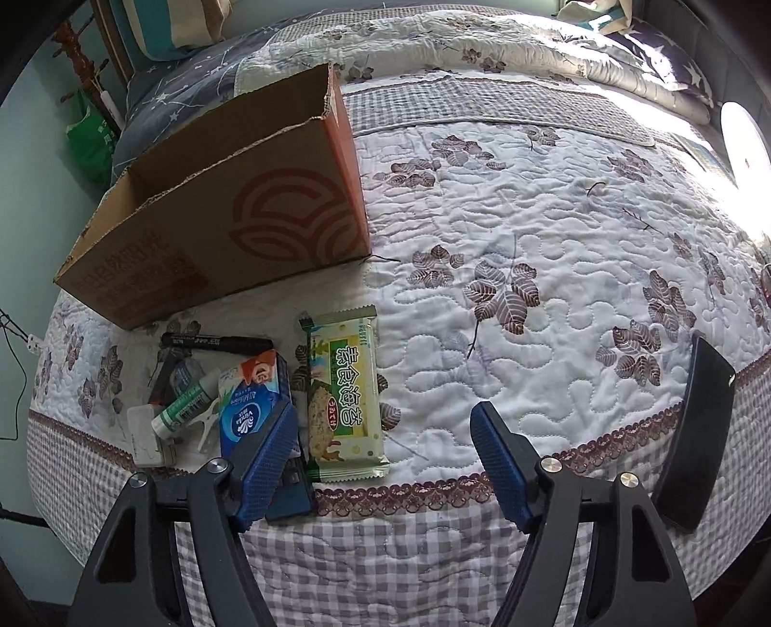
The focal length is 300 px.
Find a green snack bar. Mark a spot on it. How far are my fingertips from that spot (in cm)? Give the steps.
Where the fingertips would meet: pixel (383, 411), depth ≈ 12.9 cm
Green snack bar: pixel (347, 396), depth ≈ 18.4 cm
Forward = object depth − fingertip depth = 18.4 − 12.9 = 5.5 cm
Right of the fingertips ≈ -2.2 cm
Down from the fingertips ≈ 0.5 cm
Total distance = √(forward² + right² + down²) = √(5.5² + (-2.2)² + 0.5²) = 5.9 cm
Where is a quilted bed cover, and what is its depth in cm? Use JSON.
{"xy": [554, 232], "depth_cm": 22.1}
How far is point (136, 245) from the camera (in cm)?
16.6
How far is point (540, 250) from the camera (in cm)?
21.6
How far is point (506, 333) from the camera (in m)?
0.19
